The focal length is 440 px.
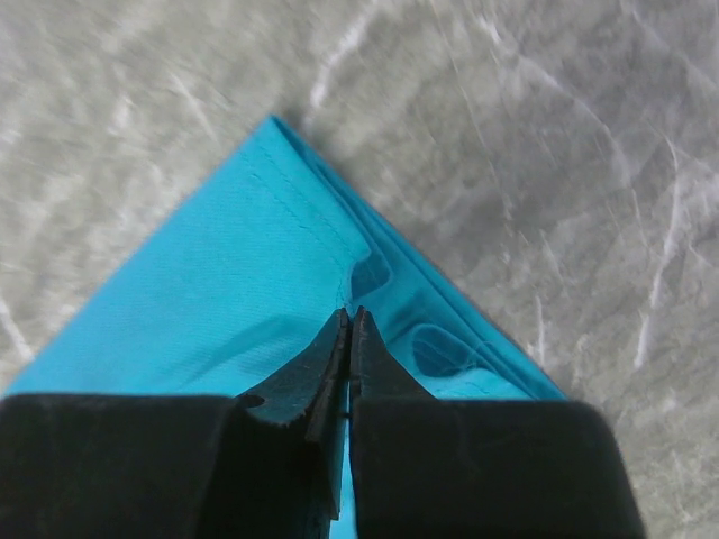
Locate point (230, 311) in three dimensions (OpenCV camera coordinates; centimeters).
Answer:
(-6.0, 1.9, 19.3)

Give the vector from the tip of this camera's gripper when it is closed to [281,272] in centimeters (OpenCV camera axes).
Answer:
(-3.1, -1.6, 3.7)

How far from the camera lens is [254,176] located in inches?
6.88

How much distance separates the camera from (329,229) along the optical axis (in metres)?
0.179

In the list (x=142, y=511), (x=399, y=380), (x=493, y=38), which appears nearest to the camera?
(x=142, y=511)

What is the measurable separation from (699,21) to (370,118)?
12.0cm

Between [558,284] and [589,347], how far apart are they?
0.034 m

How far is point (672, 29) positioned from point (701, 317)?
115 mm

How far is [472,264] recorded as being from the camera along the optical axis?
0.602ft

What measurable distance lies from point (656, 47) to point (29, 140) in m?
0.242

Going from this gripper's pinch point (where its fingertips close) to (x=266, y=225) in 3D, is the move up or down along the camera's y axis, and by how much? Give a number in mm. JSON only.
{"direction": "up", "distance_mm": 36}

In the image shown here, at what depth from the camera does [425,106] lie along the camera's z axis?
16.6 centimetres

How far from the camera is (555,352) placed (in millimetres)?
194

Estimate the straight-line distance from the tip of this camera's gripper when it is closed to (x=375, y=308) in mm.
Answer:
40

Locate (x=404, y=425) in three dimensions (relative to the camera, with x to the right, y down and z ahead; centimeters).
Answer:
(0.3, 1.2, 3.3)

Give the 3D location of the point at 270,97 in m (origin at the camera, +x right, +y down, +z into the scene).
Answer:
(-0.037, -0.065, 0.167)

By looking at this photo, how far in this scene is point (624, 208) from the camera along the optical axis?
0.174m

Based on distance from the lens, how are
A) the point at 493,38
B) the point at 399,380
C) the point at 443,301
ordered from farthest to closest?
1. the point at 443,301
2. the point at 493,38
3. the point at 399,380

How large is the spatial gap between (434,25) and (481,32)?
0.056 feet

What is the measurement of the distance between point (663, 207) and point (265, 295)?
16.6cm

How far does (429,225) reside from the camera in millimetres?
179

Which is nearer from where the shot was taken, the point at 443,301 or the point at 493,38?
the point at 493,38

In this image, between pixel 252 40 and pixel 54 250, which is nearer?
pixel 252 40

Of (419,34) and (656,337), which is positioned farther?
(656,337)

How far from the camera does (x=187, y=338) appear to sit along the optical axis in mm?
199

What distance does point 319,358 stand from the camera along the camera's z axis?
0.099 meters

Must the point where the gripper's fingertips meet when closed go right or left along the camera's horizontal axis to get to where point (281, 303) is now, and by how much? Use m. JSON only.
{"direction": "left", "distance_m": 0.032}
